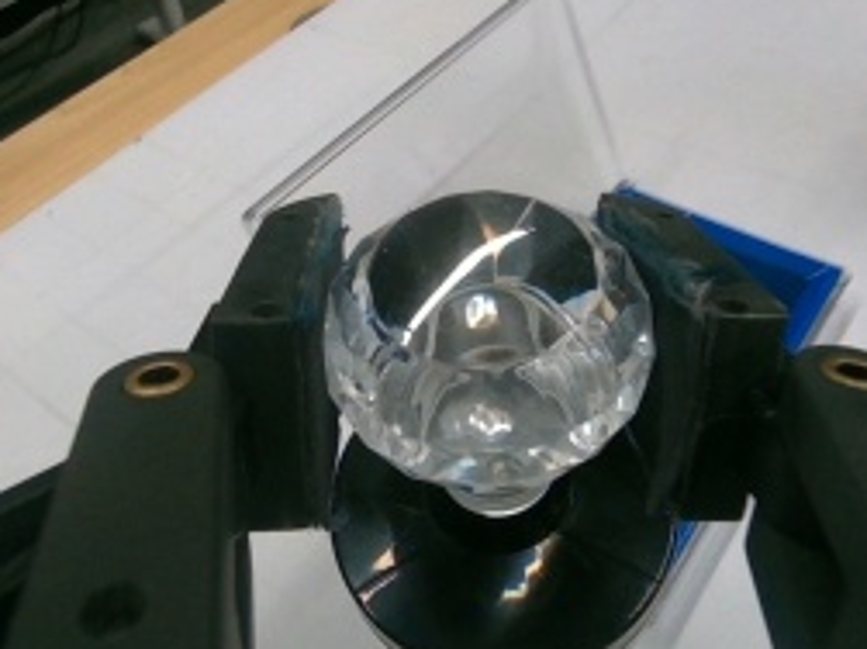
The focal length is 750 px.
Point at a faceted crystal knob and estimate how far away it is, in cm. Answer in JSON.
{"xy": [488, 350], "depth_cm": 9.1}
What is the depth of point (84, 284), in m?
0.30
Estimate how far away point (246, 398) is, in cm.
8.3
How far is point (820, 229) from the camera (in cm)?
28.2
